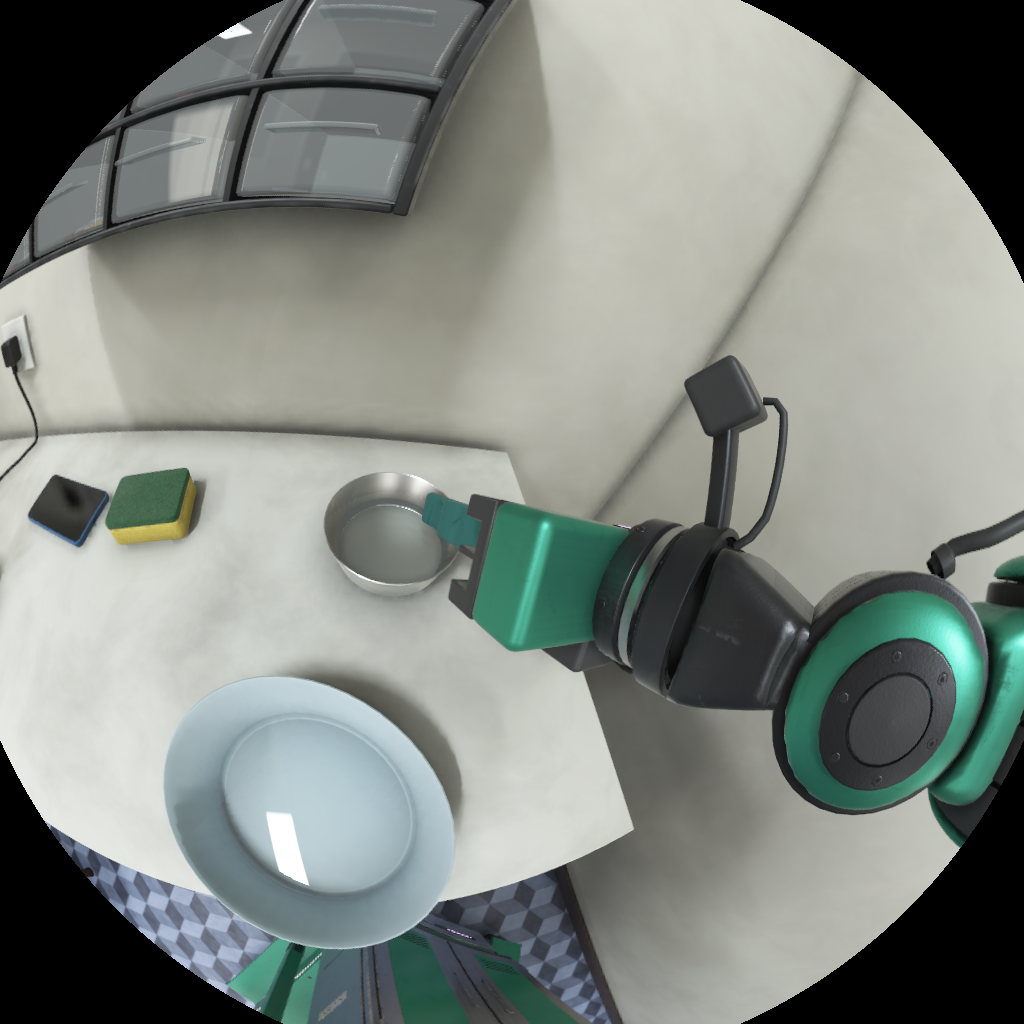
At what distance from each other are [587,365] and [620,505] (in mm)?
292

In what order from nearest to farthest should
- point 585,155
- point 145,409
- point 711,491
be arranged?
point 711,491, point 585,155, point 145,409

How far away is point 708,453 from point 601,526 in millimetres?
412

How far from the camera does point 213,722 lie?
118 millimetres

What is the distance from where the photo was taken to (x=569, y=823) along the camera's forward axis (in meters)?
0.181

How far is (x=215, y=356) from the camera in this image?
0.793ft

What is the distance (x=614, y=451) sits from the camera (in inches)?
20.96

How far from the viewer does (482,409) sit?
41.2cm

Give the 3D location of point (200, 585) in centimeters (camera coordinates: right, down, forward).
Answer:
(-26.2, 6.2, 19.4)

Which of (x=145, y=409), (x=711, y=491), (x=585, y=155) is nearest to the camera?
(x=711, y=491)

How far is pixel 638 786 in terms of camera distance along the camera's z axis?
18.15 inches

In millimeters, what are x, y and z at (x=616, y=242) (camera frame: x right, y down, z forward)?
(112, -288, 269)

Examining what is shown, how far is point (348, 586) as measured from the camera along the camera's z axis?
0.844ft

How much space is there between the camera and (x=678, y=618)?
0.090 m

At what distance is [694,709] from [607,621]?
460mm

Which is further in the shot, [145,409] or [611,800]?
[145,409]

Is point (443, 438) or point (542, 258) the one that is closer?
point (542, 258)

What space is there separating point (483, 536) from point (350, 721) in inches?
6.62

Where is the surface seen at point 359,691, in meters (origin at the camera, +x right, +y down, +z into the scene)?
(-0.112, 0.131, 0.206)

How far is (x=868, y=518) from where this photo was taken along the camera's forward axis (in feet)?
0.707

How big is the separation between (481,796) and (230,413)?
18.60 inches

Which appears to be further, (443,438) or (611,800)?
(443,438)

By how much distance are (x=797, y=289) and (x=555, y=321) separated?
0.343m
